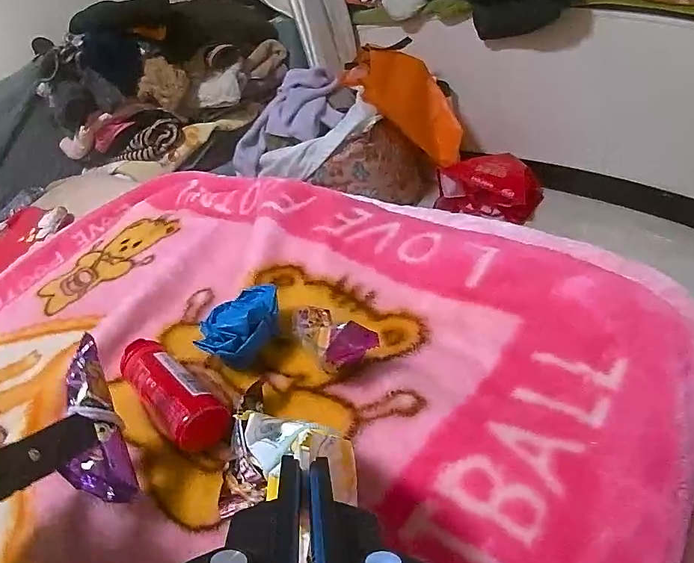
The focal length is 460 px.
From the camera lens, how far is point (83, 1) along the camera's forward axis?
5.717 feet

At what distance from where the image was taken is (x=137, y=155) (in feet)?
4.829

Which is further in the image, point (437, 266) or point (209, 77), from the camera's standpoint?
point (209, 77)

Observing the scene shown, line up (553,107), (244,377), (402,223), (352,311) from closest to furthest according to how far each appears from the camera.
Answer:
1. (244,377)
2. (352,311)
3. (402,223)
4. (553,107)

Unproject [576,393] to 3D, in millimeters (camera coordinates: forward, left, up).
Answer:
(207, -117, -52)

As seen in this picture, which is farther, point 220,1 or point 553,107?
point 220,1

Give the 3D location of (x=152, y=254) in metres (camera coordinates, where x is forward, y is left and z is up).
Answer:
(0.489, 0.218, 0.036)

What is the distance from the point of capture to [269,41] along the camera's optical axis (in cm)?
165.2

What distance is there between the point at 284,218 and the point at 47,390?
247 mm

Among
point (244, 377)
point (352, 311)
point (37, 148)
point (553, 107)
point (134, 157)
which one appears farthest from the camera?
point (37, 148)

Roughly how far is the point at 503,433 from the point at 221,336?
0.547 feet

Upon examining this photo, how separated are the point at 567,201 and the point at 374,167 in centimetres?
65.4

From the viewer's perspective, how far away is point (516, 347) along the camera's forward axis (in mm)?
243

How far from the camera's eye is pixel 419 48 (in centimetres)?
154.4

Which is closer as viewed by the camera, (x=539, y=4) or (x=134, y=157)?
(x=539, y=4)

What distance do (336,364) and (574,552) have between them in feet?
0.493

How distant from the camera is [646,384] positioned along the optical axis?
0.200m

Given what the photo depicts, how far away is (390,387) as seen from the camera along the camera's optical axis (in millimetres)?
238

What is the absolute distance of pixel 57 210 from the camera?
0.873m

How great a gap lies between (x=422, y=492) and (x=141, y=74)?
66.20 inches

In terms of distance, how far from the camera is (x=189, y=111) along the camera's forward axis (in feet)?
5.116

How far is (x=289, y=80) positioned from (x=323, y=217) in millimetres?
1245

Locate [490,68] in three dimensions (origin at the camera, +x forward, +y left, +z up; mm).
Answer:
(1398, -493, 741)
